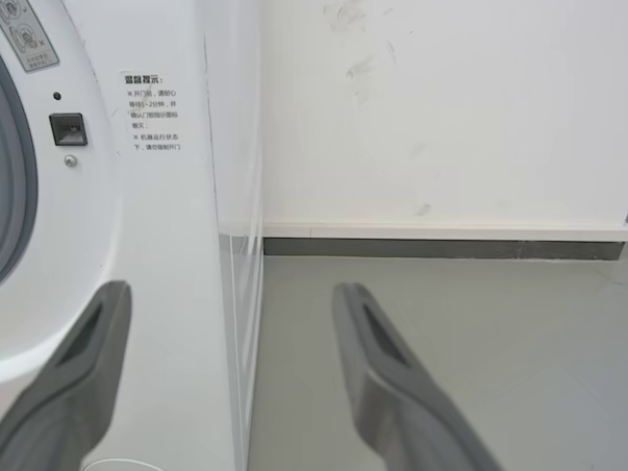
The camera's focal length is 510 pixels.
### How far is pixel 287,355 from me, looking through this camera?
about 33.1 in

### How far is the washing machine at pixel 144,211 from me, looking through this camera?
about 13.5 in

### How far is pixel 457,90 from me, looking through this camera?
about 36.2 in

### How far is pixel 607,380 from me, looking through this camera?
about 32.3 in

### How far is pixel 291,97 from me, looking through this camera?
about 36.5 in

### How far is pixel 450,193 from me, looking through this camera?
about 40.0 in

